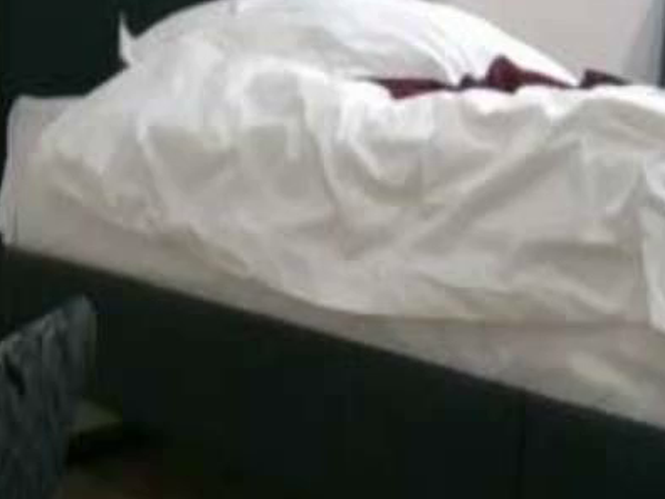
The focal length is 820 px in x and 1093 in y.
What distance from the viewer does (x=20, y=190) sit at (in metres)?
1.336

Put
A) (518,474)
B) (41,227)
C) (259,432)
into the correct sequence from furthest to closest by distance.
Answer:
(41,227) → (259,432) → (518,474)

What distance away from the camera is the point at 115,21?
5.005 feet

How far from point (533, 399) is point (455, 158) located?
20.7 centimetres

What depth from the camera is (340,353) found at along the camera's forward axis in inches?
36.80

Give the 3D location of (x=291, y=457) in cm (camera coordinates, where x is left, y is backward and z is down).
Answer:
(5.1, -101.0, 19.6)

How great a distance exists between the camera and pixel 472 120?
0.875m

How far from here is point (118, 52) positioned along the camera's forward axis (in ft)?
5.038

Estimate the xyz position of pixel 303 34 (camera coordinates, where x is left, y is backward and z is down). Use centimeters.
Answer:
(4.5, -131.7, -25.2)

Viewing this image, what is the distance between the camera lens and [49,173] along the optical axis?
49.32 inches

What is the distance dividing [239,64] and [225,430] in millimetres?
390

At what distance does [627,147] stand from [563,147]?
6.1 centimetres

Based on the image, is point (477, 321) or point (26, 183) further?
point (26, 183)

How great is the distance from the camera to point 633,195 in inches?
29.04

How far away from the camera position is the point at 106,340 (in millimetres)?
1221

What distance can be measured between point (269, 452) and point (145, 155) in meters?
0.350

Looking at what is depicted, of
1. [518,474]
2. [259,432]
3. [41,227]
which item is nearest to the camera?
[518,474]

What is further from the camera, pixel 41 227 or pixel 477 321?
pixel 41 227

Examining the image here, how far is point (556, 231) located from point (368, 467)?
12.10 inches

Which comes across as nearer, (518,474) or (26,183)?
(518,474)

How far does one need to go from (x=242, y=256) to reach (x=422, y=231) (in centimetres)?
24.7

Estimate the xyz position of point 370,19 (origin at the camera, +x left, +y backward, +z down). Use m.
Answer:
(-0.065, -1.403, -0.289)

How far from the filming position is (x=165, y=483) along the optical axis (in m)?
1.545
